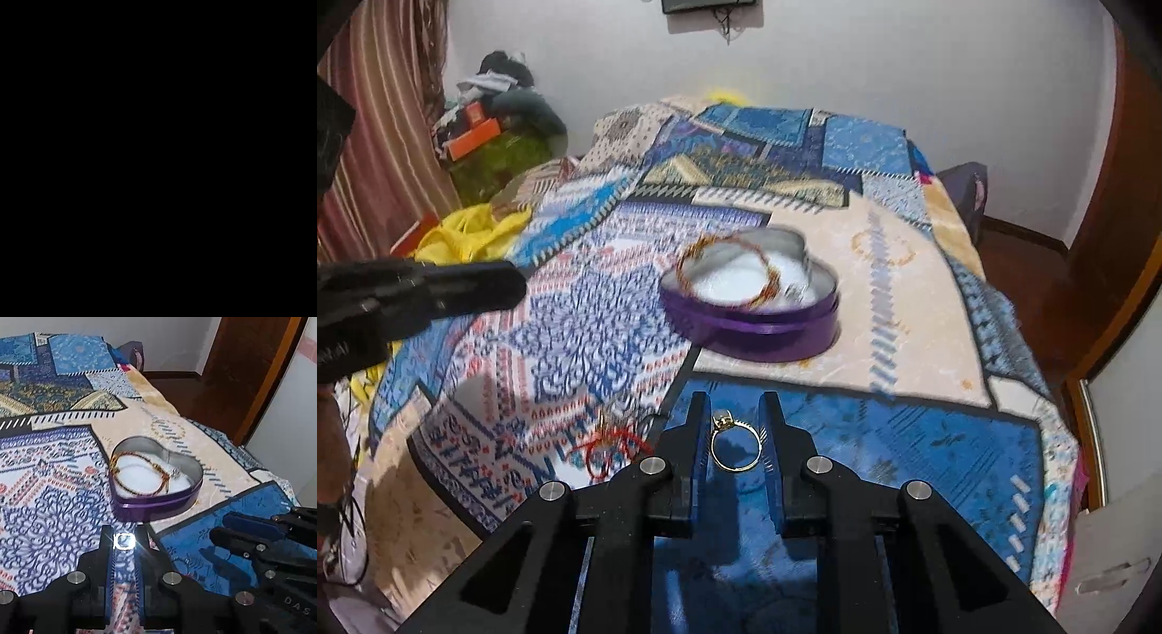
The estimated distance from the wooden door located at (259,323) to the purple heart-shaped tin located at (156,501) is 1.975m.
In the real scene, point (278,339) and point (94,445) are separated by 1.817m, point to point.
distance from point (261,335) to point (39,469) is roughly 1.956m
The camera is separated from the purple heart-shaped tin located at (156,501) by 0.213m.
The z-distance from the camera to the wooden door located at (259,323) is 1.489m.
